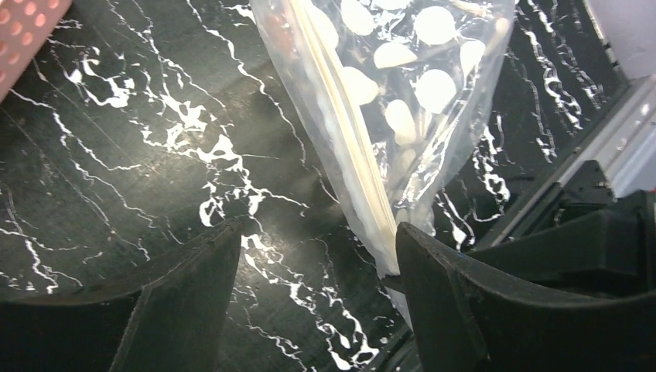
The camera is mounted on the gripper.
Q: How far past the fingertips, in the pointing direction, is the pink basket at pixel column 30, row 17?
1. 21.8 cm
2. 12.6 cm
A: 2
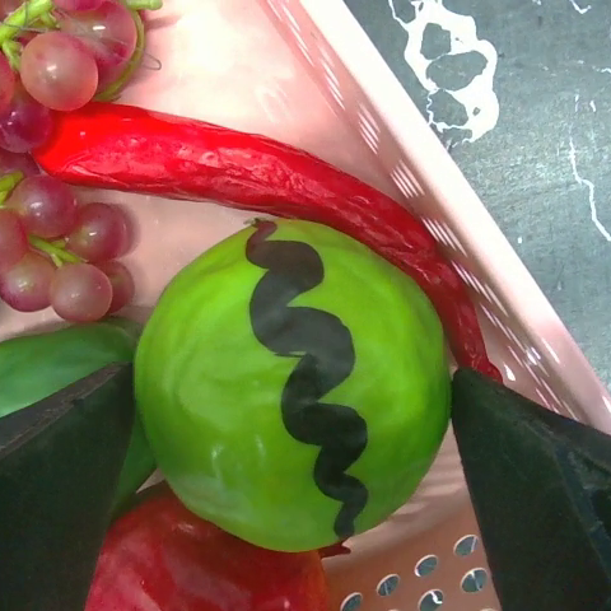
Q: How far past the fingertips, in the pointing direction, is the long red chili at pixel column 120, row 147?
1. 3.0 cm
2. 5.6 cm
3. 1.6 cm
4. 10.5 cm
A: 2
